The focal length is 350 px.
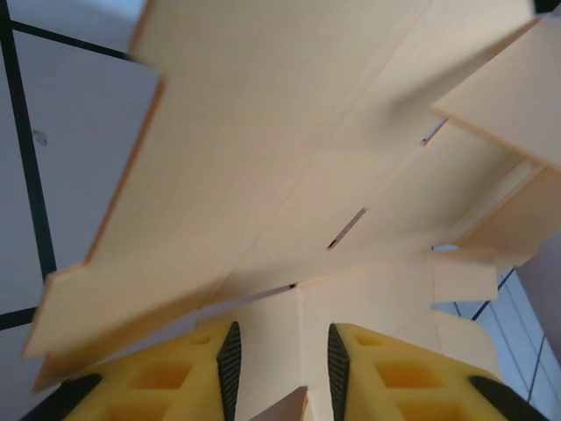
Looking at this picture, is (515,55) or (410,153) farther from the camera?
(410,153)

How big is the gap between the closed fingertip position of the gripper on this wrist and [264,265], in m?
0.020

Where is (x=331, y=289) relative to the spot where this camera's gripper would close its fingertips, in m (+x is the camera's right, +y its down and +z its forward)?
(0.021, -0.002, 0.053)

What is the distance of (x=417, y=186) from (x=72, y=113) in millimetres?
127

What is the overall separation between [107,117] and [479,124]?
0.126 m

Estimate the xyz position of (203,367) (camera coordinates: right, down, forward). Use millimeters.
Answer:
(-15, 31, 69)

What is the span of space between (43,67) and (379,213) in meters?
0.131

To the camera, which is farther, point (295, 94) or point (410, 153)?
point (410, 153)

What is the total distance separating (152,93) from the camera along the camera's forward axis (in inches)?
6.01

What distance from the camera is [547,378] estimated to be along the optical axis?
42.6 centimetres

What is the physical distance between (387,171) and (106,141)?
0.101 m

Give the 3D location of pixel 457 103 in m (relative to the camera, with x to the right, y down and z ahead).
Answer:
(0.036, -0.022, 0.070)

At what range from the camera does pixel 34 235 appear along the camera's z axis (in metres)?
0.102

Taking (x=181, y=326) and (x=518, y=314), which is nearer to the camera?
(x=181, y=326)

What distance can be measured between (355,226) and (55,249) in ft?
0.312

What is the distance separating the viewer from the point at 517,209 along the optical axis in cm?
22.5

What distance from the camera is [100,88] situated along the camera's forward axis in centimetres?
13.5

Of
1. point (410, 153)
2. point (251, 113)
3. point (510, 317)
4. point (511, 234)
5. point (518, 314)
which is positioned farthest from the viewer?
point (518, 314)

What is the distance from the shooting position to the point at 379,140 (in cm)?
8.2

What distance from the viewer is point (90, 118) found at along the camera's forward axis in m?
0.128

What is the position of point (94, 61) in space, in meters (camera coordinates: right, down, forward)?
(-0.074, -0.060, 0.138)

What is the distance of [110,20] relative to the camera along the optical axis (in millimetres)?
152

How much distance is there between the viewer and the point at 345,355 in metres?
0.077

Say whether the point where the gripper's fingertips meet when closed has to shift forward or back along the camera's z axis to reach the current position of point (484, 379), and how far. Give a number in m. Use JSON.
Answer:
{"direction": "back", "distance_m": 0.031}

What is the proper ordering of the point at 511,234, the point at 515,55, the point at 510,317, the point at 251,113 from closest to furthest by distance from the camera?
1. the point at 251,113
2. the point at 515,55
3. the point at 511,234
4. the point at 510,317

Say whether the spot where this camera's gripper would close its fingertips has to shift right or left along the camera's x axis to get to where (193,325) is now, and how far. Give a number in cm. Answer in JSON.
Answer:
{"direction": "left", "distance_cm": 3.3}
